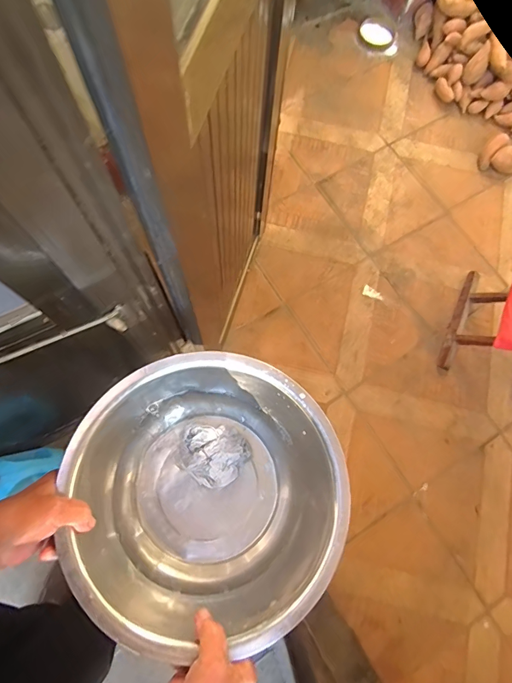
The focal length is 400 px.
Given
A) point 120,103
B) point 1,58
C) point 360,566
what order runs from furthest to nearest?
point 360,566 > point 120,103 > point 1,58

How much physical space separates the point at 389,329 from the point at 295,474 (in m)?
0.693

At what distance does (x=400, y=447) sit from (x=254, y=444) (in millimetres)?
614

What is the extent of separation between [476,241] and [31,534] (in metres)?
1.319

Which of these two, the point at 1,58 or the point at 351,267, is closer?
the point at 1,58

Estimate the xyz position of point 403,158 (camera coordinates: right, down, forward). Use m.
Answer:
(0.493, -0.609, 1.329)

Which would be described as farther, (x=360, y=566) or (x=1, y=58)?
(x=360, y=566)

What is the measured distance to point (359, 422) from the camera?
1.073 m

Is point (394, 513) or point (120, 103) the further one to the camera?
point (394, 513)

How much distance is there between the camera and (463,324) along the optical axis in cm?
113.4

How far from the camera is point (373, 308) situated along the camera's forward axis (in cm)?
116.4

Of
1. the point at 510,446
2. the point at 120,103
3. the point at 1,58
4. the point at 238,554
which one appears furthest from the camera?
the point at 510,446

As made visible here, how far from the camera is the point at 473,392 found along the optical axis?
110.4 centimetres

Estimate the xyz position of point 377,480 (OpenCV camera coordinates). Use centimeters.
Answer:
(31.4, 35.9, 103.5)

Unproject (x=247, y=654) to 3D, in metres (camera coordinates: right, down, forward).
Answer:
(-0.009, 0.346, 0.441)

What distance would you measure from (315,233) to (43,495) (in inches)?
40.81

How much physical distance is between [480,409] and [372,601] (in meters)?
0.564

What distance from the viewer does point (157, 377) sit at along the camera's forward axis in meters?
0.518

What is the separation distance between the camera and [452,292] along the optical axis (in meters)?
1.173

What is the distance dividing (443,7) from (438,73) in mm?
210

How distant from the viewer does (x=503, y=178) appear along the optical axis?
51.44 inches

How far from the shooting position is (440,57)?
1383 millimetres

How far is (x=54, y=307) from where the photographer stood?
1.542ft
